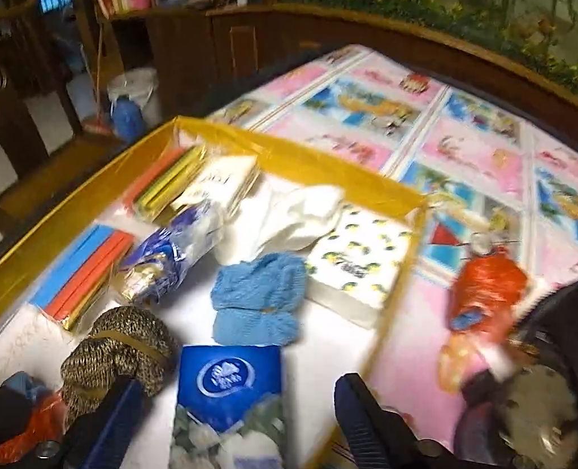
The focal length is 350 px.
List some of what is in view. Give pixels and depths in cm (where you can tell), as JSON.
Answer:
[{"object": "shelf", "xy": [141, 11], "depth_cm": 124.1}, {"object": "bench", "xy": [11, 119], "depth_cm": 71.6}, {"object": "white bucket", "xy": [133, 94]}]

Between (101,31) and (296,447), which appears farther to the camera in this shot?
(101,31)

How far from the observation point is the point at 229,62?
1.348 m

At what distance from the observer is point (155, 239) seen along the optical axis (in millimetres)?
187

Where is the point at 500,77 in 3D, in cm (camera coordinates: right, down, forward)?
(69.7, -53.4, 90.3)

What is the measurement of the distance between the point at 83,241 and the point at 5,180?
188.9 cm

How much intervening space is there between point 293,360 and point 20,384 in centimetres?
14.8

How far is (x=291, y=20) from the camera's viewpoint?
1.149 m

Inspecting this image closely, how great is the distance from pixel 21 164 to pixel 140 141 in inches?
33.83

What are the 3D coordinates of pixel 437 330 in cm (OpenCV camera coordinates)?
(9.3, 5.5, 19.5)

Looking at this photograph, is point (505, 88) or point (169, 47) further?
point (169, 47)

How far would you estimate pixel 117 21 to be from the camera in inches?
54.72

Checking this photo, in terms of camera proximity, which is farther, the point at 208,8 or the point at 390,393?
the point at 208,8

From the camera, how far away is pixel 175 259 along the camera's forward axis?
0.581 feet

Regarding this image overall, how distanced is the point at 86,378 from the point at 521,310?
23.7 centimetres

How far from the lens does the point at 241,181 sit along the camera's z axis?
236 millimetres

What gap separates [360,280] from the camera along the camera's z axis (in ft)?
0.606

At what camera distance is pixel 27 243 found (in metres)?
0.179
